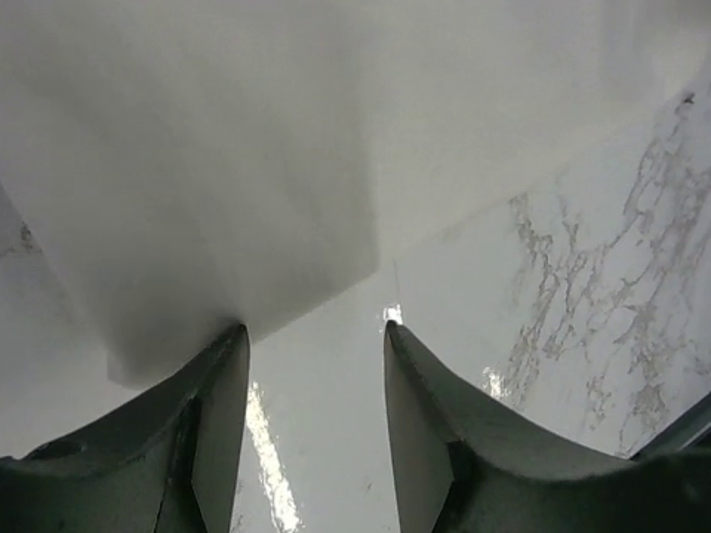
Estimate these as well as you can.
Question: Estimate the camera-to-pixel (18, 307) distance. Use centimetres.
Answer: 13.1

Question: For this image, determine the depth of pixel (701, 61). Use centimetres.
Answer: 25.5

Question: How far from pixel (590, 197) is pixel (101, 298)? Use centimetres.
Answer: 19.4

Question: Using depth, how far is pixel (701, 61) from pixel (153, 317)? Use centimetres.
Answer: 24.8

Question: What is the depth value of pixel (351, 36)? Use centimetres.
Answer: 15.4

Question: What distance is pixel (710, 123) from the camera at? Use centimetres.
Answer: 27.8

